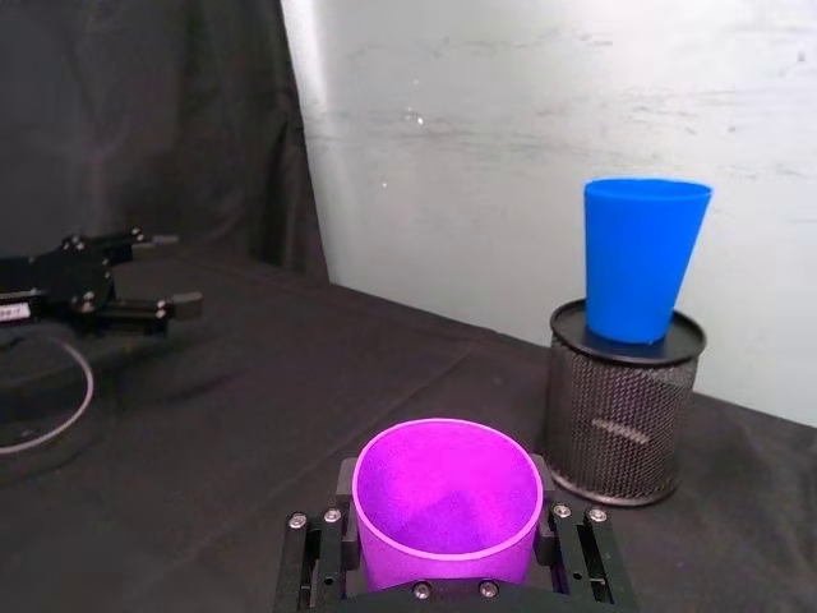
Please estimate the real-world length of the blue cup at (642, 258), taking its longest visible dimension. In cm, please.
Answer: 9.8
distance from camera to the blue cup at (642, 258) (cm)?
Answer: 25.2
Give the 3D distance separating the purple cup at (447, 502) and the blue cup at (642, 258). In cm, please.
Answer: 16.2
